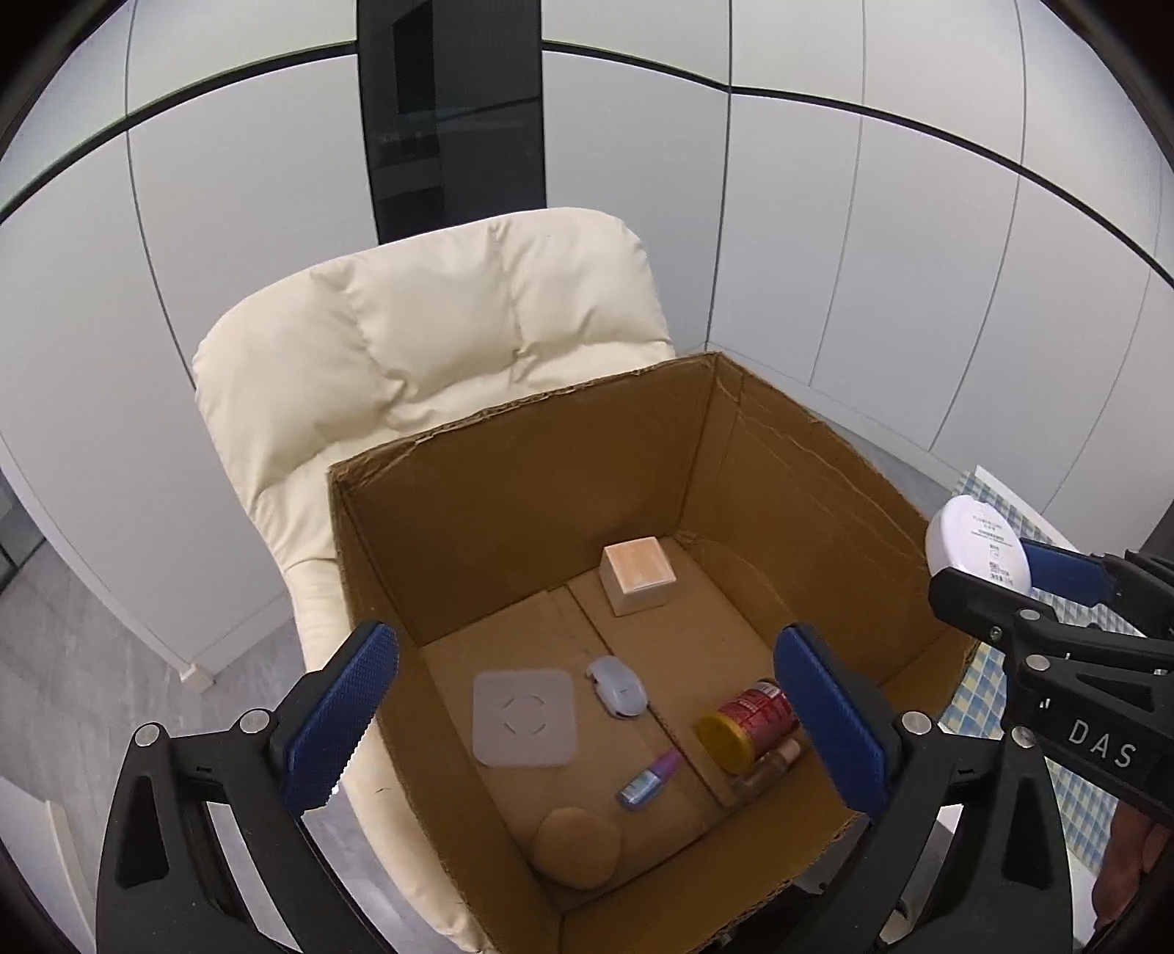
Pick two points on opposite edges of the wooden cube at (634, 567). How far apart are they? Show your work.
True span: about 6.3 cm
Opposite edges: (626, 542), (648, 608)
Apparent span = sqrt((648 - 626)^2 + (608 - 542)^2) = 70 px
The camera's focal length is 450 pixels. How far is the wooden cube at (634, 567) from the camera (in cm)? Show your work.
Distance from the camera = focal length * true span / apparent span = 450 * 6.3 / 70 = 40.5 cm
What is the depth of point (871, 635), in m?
0.275
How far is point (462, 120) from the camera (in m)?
0.562
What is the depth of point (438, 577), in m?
0.323
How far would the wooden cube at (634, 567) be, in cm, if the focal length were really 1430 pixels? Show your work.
Distance from the camera = focal length * true span / apparent span = 1430 * 6.3 / 70 = 128.7 cm
